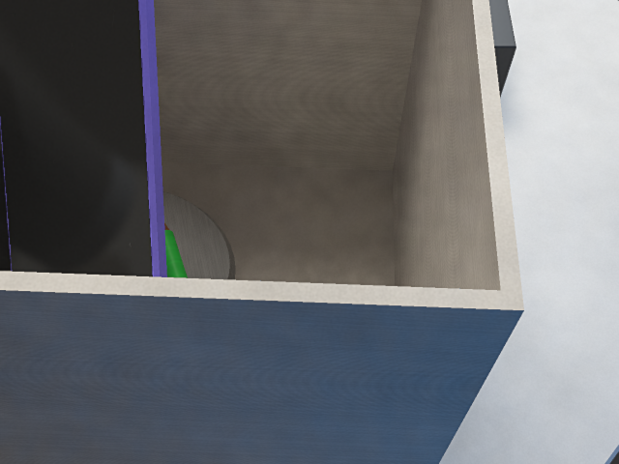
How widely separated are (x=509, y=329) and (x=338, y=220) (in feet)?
0.863

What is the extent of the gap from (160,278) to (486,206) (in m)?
0.083

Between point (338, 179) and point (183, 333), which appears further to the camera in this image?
point (338, 179)

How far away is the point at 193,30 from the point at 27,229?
130 millimetres

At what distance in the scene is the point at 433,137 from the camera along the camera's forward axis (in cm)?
30.1

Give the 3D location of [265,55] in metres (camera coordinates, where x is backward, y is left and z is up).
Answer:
(-0.389, 0.022, 0.087)

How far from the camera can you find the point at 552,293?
429 millimetres

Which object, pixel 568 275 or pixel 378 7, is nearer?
pixel 378 7

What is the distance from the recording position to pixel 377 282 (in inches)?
16.85

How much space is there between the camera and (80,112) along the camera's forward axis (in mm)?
290

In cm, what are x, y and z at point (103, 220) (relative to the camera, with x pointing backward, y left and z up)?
(-29.3, 7.6, 0.4)

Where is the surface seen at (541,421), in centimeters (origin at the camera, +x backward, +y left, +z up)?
(-39.2, -11.5, -9.4)

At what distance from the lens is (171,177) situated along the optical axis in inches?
18.21

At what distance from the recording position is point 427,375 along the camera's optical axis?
0.216 m

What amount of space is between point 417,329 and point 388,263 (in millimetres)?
244

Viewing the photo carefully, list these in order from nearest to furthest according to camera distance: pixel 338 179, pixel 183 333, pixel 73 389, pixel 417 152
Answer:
pixel 183 333 → pixel 73 389 → pixel 417 152 → pixel 338 179

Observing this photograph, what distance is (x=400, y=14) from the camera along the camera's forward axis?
36.3 centimetres

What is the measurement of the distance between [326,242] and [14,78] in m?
0.197

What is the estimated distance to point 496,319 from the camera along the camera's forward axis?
185 mm

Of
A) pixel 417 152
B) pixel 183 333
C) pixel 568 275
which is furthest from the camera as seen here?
pixel 568 275

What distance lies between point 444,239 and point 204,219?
16.5 centimetres

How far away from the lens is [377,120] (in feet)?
1.404

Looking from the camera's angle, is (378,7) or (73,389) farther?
(378,7)
